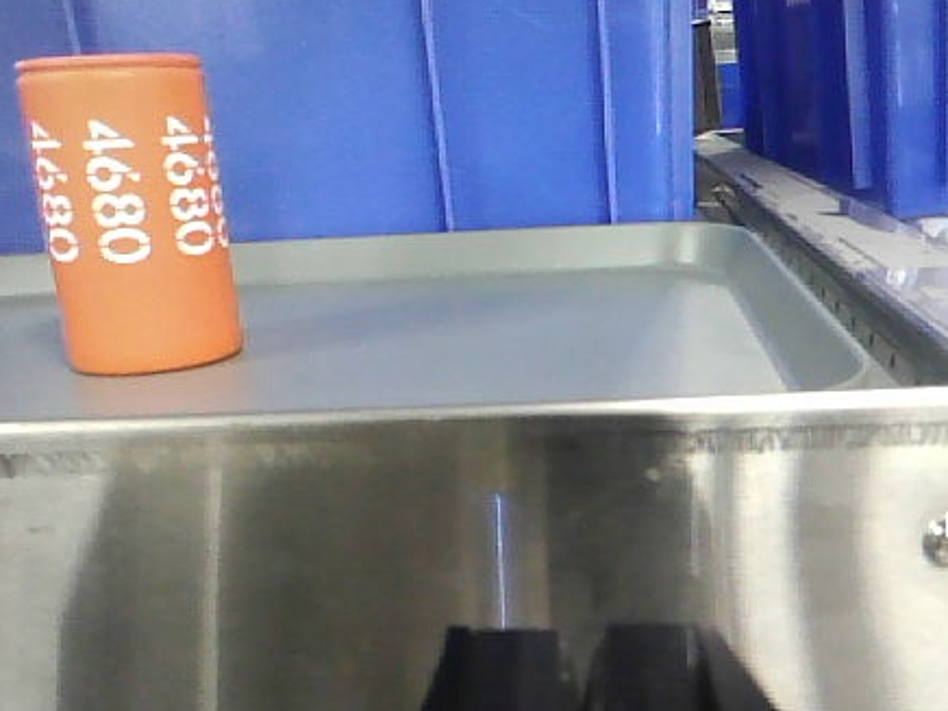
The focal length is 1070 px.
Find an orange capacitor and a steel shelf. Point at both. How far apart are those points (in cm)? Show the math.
Orange capacitor: pixel (127, 216), depth ≈ 27.8 cm
Steel shelf: pixel (570, 551), depth ≈ 20.2 cm
Difference across the image ≈ 13.7 cm
Depth difference = 27.8 − 20.2 = 7.6 cm
Distance = √(difference across the image² + depth difference²) = √(13.7² + 7.6²) = 15.7 cm
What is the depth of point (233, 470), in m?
0.19
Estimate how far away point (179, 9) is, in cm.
41.9
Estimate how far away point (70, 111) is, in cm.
27.0
